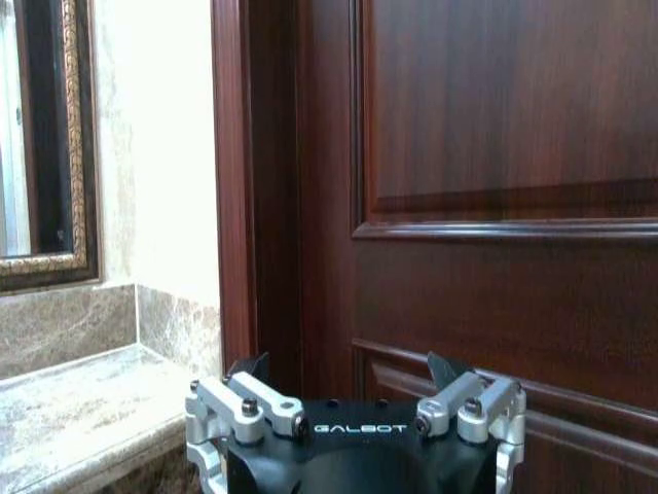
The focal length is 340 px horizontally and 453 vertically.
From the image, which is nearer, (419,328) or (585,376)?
(585,376)

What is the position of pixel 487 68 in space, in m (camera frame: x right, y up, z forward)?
(0.187, 0.167, 0.396)

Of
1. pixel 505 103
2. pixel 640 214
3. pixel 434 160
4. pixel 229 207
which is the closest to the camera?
pixel 640 214

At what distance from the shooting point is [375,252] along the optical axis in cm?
50.5

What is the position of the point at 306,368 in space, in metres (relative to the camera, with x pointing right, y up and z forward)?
(-0.044, -0.153, 0.597)

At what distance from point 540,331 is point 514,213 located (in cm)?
10.7

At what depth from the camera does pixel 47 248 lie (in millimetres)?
697

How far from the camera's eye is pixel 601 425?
35.2 cm

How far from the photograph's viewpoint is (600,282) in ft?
1.131

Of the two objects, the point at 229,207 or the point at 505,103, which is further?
the point at 229,207

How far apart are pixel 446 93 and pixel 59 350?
2.734 feet

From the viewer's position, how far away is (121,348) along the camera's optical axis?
0.779 m

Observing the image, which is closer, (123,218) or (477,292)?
(477,292)

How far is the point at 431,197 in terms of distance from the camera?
450 millimetres

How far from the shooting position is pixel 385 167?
488mm

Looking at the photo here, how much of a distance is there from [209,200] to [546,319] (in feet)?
1.930

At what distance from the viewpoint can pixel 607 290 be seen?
13.45 inches

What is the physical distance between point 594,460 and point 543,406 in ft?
0.185

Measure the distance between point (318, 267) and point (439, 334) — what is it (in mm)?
219

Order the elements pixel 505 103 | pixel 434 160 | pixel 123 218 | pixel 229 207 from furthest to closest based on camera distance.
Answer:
pixel 123 218
pixel 229 207
pixel 434 160
pixel 505 103

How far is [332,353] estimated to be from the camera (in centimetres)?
56.2

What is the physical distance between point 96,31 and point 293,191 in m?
0.567

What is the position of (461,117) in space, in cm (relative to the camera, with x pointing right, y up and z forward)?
(16.3, 12.9, 41.9)
